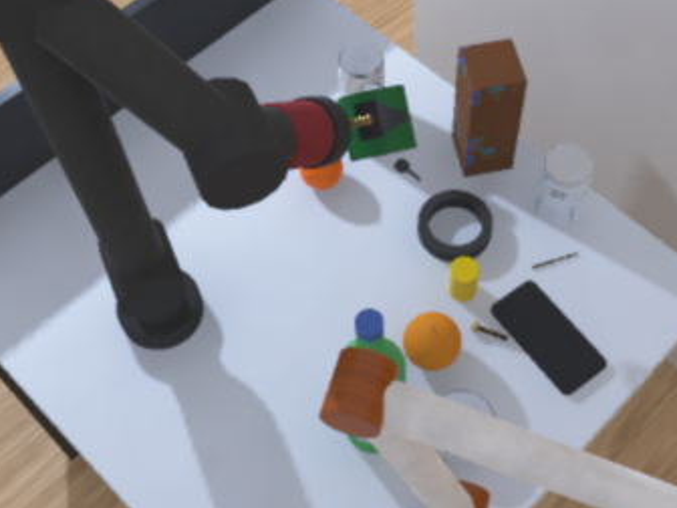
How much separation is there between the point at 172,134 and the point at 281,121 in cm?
12.0

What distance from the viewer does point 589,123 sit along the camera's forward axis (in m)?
1.860

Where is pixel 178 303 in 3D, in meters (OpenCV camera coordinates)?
(-0.207, 0.063, 1.344)

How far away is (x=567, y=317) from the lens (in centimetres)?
134.9

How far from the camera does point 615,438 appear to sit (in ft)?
7.052

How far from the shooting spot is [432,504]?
1066 mm

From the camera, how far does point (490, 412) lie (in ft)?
4.144

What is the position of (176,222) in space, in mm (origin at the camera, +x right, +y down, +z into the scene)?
(-229, -45, 1460)

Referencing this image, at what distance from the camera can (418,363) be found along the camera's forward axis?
129.5cm

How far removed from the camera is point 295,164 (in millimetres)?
1019

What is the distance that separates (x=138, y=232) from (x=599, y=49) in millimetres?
912

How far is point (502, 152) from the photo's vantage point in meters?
1.433
